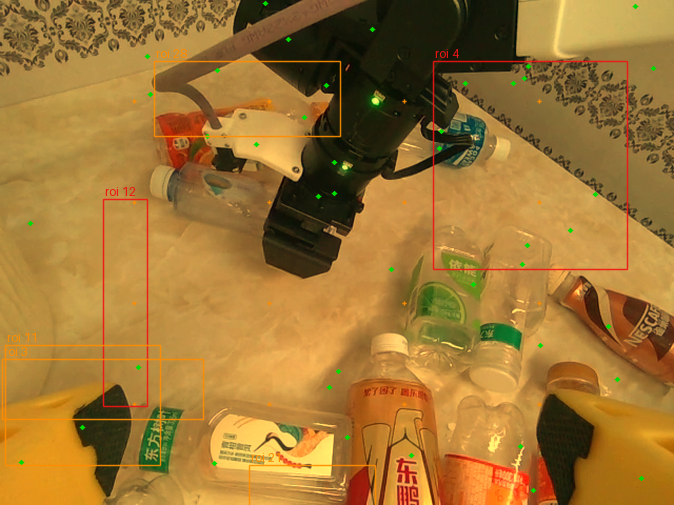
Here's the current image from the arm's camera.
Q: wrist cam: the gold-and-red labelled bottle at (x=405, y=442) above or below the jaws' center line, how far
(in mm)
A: 156 down
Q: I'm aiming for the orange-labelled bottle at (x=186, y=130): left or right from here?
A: left
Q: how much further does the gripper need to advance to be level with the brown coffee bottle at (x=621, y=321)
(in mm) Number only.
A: 259
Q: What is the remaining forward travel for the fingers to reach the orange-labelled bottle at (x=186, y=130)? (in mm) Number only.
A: 351
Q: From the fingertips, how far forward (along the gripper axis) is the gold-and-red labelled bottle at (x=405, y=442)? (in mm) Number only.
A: 120
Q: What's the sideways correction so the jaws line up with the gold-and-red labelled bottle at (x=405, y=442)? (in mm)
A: 47 right
